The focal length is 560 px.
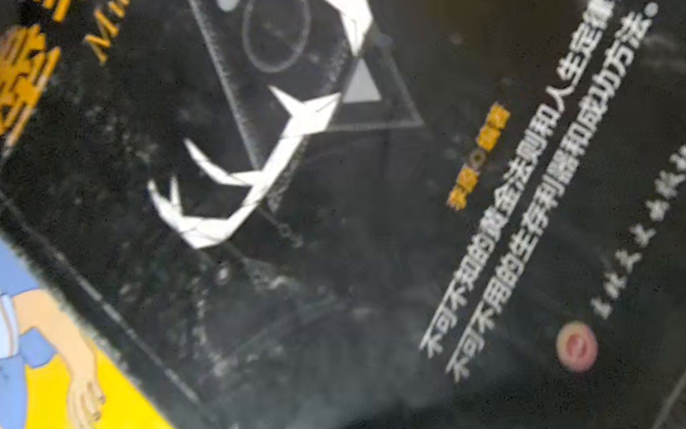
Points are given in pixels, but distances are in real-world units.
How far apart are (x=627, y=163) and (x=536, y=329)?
27 mm

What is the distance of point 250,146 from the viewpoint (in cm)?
11.7

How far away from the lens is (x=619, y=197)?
73 mm

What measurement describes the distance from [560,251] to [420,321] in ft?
0.087

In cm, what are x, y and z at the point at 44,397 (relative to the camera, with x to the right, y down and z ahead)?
(-6.8, 4.1, 16.8)

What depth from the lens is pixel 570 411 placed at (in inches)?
3.06

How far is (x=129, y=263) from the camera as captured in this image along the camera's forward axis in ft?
0.444

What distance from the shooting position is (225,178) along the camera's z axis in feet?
0.396

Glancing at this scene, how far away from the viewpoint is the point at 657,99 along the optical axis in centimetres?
6.9

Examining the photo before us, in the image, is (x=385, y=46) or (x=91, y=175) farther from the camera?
(x=91, y=175)

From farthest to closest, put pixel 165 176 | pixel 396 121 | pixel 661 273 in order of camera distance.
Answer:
1. pixel 165 176
2. pixel 396 121
3. pixel 661 273

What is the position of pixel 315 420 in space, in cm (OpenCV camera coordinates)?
(-0.3, 3.4, 10.7)

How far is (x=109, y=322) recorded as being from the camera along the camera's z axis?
138mm

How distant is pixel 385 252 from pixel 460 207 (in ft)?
0.053

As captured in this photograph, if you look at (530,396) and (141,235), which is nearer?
(530,396)

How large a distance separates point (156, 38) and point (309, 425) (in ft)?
0.261

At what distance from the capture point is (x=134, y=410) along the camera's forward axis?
150 mm

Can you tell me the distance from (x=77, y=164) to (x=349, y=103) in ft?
0.236

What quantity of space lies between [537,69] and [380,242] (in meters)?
0.038

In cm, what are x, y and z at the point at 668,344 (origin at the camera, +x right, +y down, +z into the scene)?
(4.4, 1.7, 6.9)

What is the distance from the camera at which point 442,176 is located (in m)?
0.091

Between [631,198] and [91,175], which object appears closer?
[631,198]

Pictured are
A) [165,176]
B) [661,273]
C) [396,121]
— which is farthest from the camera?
[165,176]
